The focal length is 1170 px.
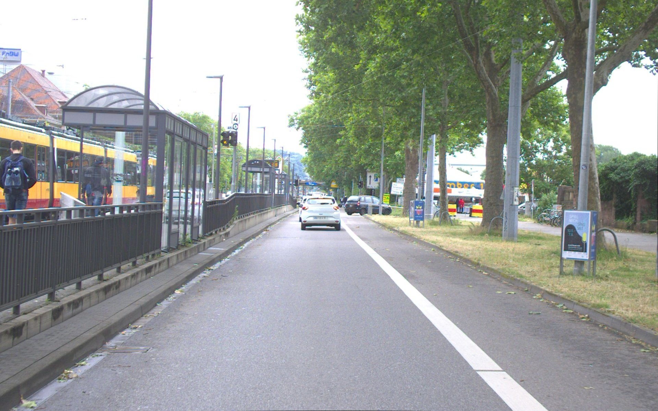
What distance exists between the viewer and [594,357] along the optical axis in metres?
11.5

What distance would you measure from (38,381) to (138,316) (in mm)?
4727

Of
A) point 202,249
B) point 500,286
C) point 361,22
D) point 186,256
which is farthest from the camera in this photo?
point 361,22

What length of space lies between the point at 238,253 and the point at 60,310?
56.9 feet

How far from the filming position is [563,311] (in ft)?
52.7

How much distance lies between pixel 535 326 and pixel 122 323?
4.93 m

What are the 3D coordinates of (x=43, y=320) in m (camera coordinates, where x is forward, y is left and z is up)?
(10.95, 2.64, -1.11)

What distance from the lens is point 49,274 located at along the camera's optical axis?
459 inches

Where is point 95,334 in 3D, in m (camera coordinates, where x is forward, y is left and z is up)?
(11.68, 2.30, -1.32)

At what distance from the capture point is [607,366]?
10.9m

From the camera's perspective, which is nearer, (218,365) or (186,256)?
(218,365)

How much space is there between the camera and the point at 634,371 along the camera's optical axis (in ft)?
34.5

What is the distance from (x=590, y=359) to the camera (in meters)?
11.3

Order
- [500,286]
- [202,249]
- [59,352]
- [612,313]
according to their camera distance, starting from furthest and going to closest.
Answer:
[202,249] → [500,286] → [612,313] → [59,352]

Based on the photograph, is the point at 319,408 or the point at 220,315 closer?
the point at 319,408

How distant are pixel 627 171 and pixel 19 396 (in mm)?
54025

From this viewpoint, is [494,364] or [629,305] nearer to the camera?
[494,364]

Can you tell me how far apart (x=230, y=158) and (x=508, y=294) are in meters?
17.7

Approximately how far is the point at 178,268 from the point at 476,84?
106ft

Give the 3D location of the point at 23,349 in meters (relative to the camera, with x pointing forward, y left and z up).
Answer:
(10.11, 2.62, -1.27)

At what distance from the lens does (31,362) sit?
9587mm

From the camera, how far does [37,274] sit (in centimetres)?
1112

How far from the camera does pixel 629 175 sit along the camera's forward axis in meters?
59.2
